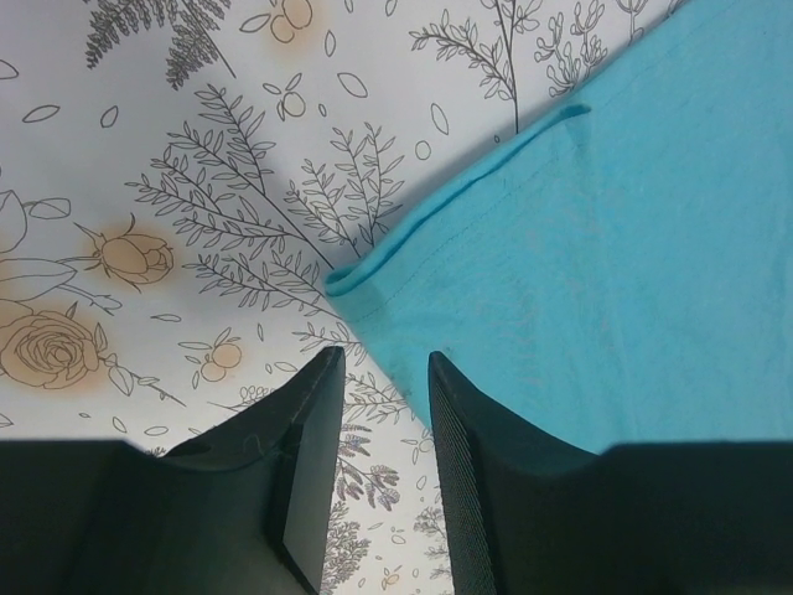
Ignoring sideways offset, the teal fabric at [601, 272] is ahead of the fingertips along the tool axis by 69 millimeters.
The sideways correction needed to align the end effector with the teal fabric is 98 millimeters to the right.
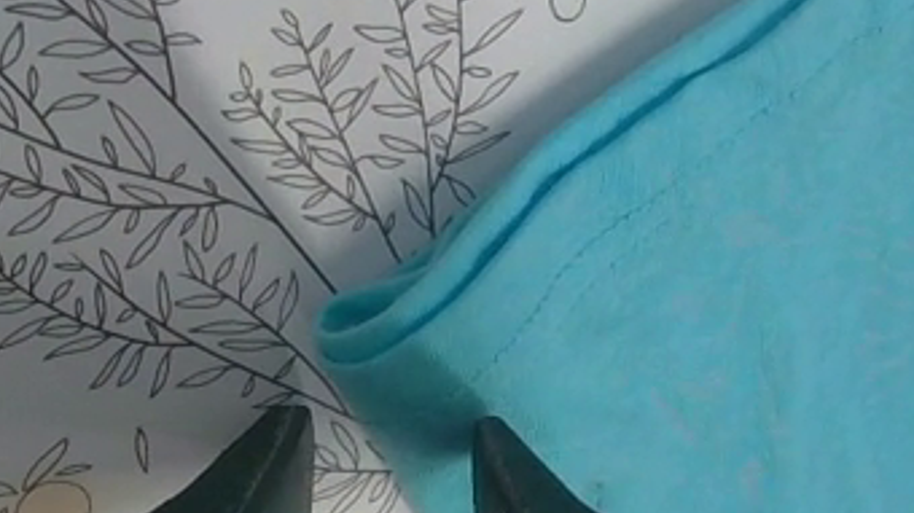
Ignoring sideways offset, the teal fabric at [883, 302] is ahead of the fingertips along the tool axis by 43 millimeters.
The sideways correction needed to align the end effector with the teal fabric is 91 millimeters to the right.
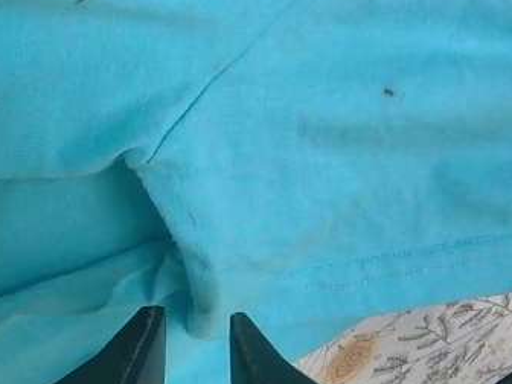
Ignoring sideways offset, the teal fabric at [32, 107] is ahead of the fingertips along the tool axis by 17 millimeters.
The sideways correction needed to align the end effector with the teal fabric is 32 millimeters to the left.
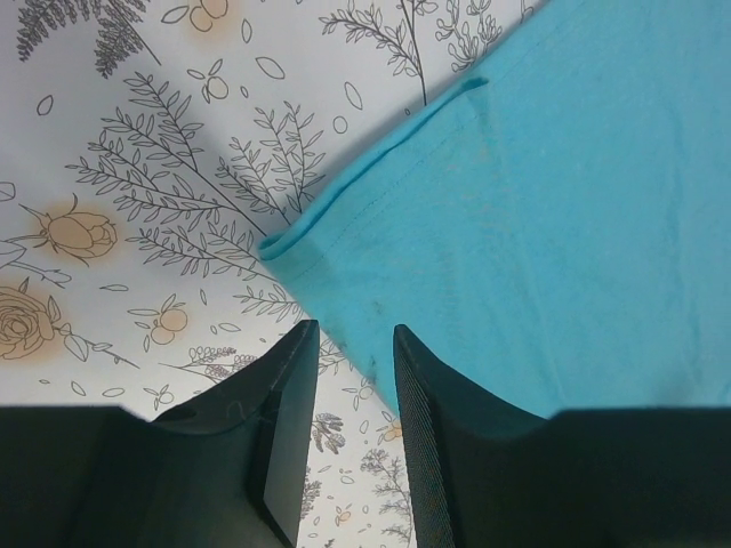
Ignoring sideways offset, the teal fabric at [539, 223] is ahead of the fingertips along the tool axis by 90 millimeters.
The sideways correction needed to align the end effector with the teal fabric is 96 millimeters to the right.
